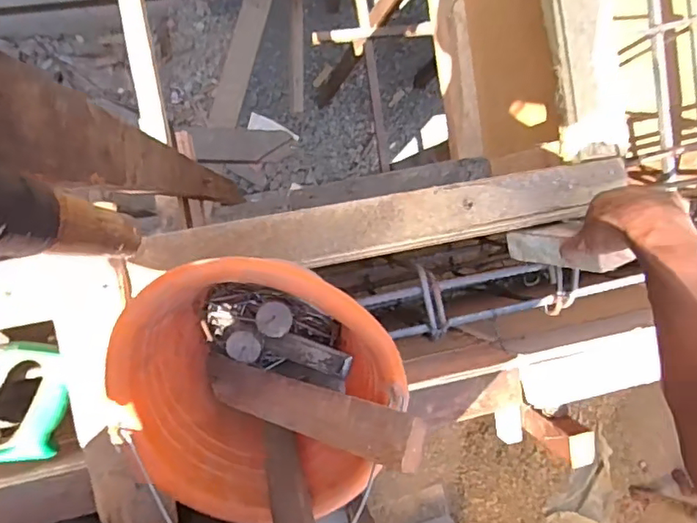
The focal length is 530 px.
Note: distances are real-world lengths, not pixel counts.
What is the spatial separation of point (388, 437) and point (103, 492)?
0.34 metres

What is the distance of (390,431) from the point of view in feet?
1.34

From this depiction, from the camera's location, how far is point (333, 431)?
17.21 inches

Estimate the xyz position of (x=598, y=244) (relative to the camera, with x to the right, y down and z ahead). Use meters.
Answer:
(0.241, -0.017, 0.507)

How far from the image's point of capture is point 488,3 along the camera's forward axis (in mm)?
899

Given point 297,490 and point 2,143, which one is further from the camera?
point 297,490

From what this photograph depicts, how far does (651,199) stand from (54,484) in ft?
2.12

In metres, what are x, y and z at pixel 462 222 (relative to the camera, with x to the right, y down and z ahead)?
(0.134, -0.046, 0.623)

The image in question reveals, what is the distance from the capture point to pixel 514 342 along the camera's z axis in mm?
728

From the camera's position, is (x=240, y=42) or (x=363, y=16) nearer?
(x=240, y=42)

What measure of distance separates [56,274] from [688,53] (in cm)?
87.2

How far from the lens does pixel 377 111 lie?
2201mm

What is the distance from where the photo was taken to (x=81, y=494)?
1.852 ft

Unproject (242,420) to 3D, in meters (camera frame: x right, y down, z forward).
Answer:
(-0.111, 0.167, 0.563)

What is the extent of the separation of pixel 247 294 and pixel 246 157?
1.44 m

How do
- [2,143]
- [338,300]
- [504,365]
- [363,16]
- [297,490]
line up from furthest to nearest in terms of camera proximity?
[363,16] > [504,365] > [297,490] > [338,300] > [2,143]

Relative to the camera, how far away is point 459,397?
2.051ft

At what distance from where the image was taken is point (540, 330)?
0.72m

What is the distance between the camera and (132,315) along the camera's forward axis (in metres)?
0.42

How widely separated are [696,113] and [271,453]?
0.74 m

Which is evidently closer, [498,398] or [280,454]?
[280,454]

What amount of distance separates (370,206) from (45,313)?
363 millimetres

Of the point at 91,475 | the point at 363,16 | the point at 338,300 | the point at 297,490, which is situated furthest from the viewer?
the point at 363,16
